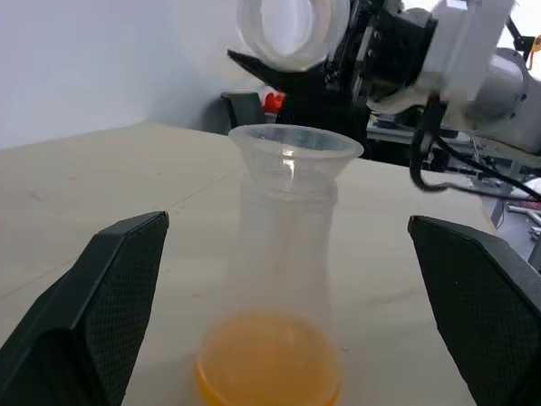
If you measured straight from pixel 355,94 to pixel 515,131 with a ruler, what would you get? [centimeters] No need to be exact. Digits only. 14
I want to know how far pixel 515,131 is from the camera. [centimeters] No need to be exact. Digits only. 27
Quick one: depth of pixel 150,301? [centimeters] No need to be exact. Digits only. 8
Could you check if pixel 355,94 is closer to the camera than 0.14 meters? no
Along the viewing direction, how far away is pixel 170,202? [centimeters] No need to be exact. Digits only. 49
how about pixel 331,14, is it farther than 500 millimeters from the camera no
